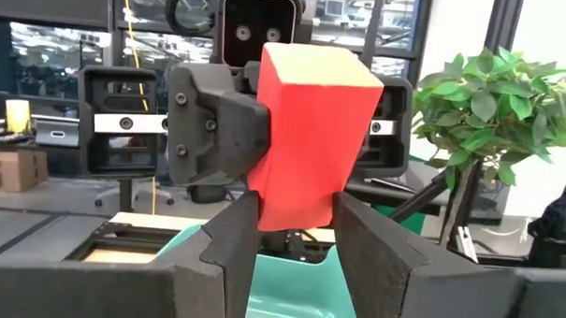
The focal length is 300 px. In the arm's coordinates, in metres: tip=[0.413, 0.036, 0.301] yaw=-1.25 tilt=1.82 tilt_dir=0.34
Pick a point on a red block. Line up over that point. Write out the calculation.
Red block: pixel (319, 88)
Where the gripper would land: (297, 205)
Offset right in the image ≈ 0.000 m
Offset up in the image ≈ -0.022 m (measured in the arm's xy plane; from this camera angle, the point appears above the landing spot)
Image right, in the arm's axes = (cos(yaw), sin(yaw)) = (cos(-1.25), sin(-1.25)) = (0.315, -0.949)
Image up, in the arm's axes = (-sin(yaw), cos(yaw)) = (0.949, 0.315)
Move = offset right × image right + offset up × image up = 0.000 × (0.315, -0.949) + (-0.022) × (0.949, 0.315) = (-0.021, -0.007) m
Goal = tip + move = (0.413, 0.036) + (-0.021, -0.007) = (0.392, 0.029) m
Distance to move = √((-0.021)² + (-0.007)²) = 0.022 m
Already lined up (within 0.02 m)? 0.022 ≥ 0.02, so no
